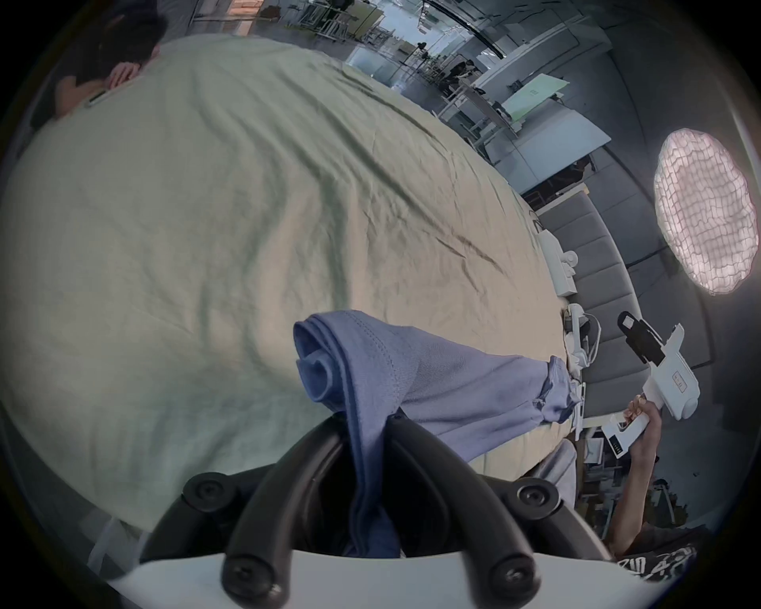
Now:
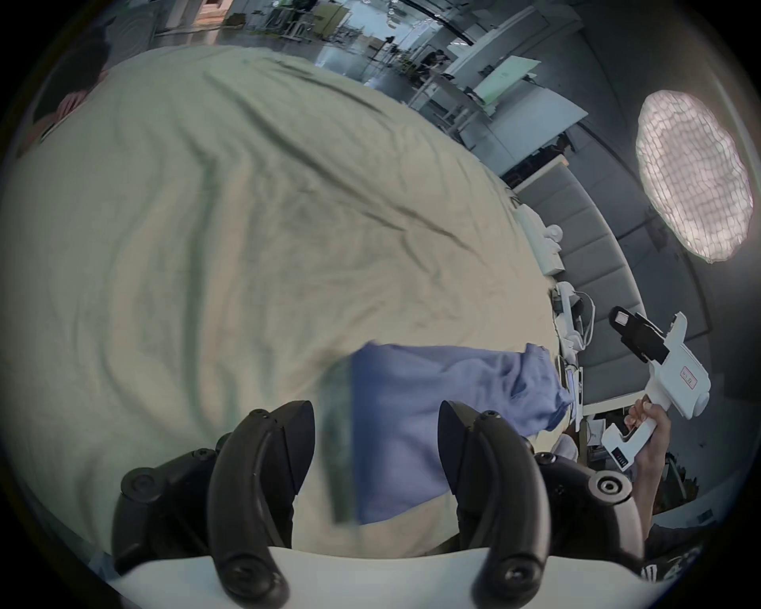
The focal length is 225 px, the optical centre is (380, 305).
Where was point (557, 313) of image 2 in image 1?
[566, 331]
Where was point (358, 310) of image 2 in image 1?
[441, 317]
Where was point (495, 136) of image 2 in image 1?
[520, 153]
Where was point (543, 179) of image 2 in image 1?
[565, 205]
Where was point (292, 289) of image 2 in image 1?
[402, 299]
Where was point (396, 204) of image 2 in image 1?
[457, 233]
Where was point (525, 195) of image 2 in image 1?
[546, 219]
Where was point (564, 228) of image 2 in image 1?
[579, 255]
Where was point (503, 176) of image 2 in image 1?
[525, 194]
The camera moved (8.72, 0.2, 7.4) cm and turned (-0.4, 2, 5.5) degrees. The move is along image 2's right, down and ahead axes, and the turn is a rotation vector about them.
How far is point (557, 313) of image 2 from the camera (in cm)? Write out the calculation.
In image 1: (566, 331)
Lens distortion: too large to triangulate
Depth ~ 64.7 cm
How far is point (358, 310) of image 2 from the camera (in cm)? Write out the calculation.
In image 1: (441, 317)
Lens distortion: small
Corrected for the turn = (441, 317) rotated by (0.4, -2, -5.5) degrees = (433, 310)
Parallax in x = 433 - 358 = 75 px
Pixels from centre = 433 - 380 = 53 px
Depth = (focal length * move right - pixels from centre * move ahead) / parallax = (225 * 8.72 - 53 * 7.4) / 75 = (1962 - 392.2) / 75 = 1569.8 / 75 = 20.9 cm
